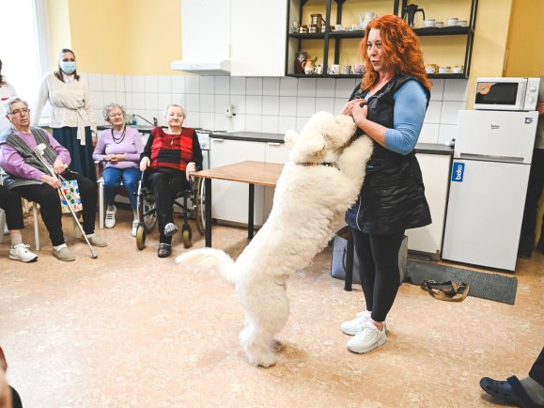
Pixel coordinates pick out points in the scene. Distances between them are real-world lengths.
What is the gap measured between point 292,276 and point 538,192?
2081 millimetres

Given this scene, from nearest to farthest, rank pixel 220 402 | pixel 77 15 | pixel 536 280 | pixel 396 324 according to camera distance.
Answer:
1. pixel 220 402
2. pixel 396 324
3. pixel 536 280
4. pixel 77 15

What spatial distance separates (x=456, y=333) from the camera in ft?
8.04

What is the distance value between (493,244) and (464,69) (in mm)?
1348

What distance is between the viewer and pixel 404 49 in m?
1.85

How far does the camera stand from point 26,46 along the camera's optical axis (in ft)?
15.3

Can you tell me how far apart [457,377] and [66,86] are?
3.97 meters

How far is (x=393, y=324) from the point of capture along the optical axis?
2.52 m

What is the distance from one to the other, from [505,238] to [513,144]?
65cm

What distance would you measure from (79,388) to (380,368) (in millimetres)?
1275

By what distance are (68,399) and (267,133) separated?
325 cm

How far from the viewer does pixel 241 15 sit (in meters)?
4.23

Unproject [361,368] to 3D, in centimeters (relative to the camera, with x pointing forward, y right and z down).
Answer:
(209, 40, 73)

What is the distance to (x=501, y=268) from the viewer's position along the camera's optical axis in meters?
3.34

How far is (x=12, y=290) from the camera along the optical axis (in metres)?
2.84

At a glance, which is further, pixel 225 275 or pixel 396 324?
pixel 396 324

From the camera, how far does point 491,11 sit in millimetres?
3570

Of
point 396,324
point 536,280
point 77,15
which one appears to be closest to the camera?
point 396,324

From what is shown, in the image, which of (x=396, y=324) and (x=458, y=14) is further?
(x=458, y=14)

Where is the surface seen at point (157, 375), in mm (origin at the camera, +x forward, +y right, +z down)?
(1998, -487, 730)

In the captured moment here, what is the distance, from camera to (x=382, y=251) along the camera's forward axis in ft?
6.67

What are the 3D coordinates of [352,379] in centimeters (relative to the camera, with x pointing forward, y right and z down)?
(201, 35, 75)

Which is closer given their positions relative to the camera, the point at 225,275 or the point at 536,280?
the point at 225,275
